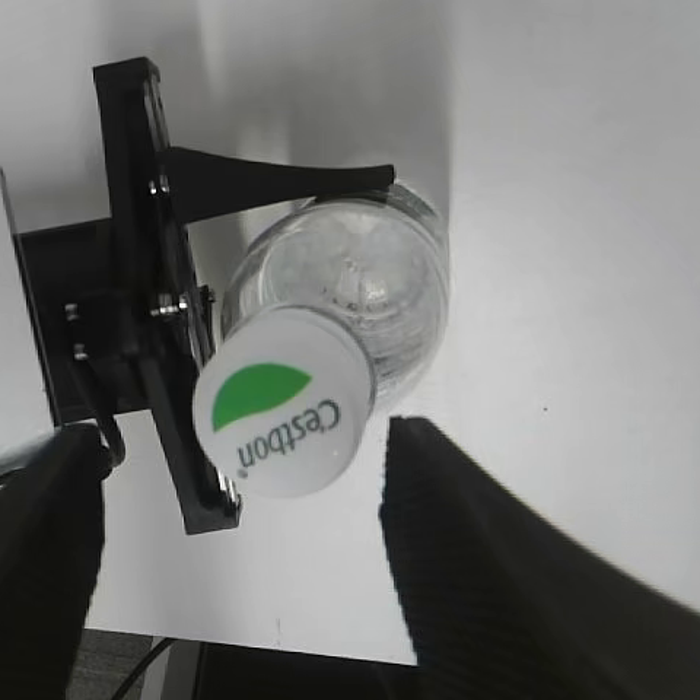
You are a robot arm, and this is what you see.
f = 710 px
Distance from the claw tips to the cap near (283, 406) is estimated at 14 millimeters.
